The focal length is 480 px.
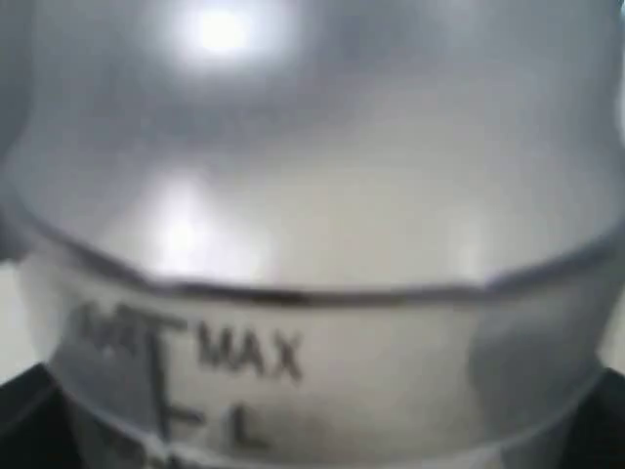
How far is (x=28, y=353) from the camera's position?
1.358 feet

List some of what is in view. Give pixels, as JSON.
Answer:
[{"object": "frosted bottle", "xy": [322, 244]}]
